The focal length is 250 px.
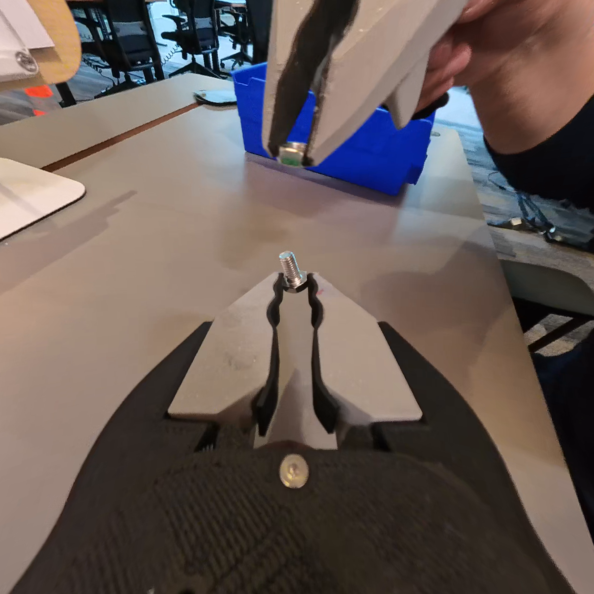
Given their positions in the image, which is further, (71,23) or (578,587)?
(71,23)

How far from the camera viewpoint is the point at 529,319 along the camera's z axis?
43.2 centimetres

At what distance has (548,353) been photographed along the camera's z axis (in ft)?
3.699

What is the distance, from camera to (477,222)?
361 millimetres

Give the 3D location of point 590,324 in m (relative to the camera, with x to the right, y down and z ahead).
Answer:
(1.467, 0.138, 1.246)

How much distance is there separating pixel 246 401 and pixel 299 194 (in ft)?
1.119

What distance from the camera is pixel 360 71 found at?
0.246 feet

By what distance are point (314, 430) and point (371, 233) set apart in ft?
0.789

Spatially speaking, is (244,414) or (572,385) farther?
(572,385)

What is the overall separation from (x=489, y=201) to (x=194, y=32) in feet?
11.601

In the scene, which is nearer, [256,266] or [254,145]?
[256,266]

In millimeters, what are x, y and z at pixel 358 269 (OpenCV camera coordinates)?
(67, -31, 273)

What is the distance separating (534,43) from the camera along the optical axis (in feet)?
0.500

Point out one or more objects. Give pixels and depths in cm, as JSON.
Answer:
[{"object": "silvery bolt", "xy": [290, 272], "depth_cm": 13.0}, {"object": "beige-grey table", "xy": [161, 244], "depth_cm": 26.5}, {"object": "bright blue bin", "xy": [369, 161], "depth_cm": 35.4}]

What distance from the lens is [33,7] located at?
0.209m

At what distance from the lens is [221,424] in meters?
0.063

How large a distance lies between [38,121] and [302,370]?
1.982 feet

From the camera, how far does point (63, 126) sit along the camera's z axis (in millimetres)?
417
